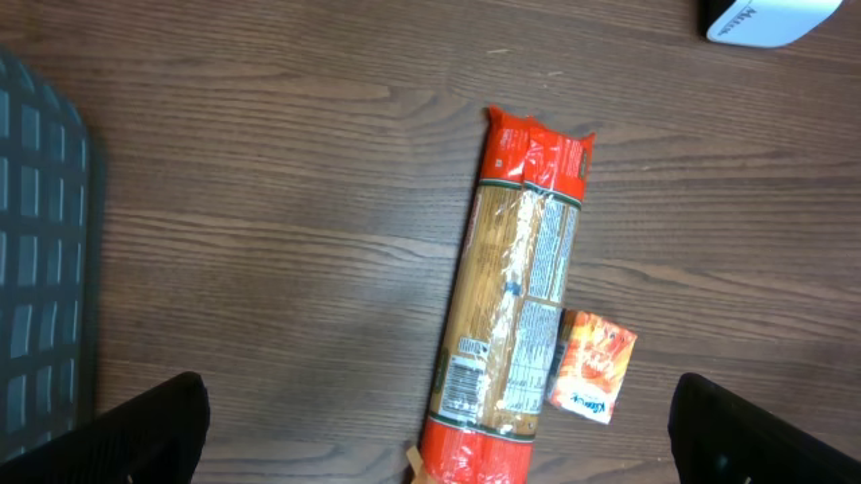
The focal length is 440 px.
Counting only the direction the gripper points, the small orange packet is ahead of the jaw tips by 7.7 inches.
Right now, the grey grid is 11.1 inches from the gripper tips.
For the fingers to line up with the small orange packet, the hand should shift 4.9 inches right.
